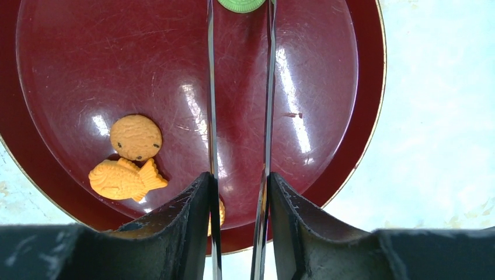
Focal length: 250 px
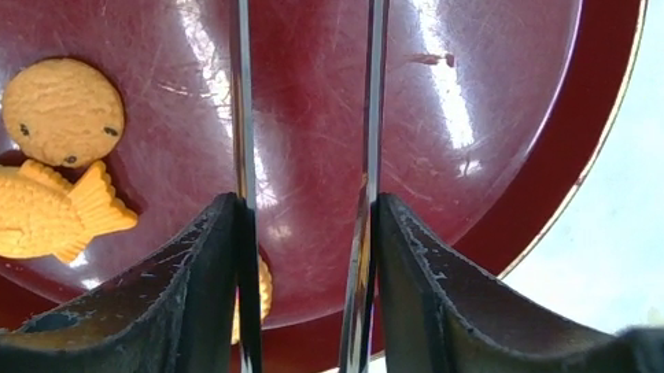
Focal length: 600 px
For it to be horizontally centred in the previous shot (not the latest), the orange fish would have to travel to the right.
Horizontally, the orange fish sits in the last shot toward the left.
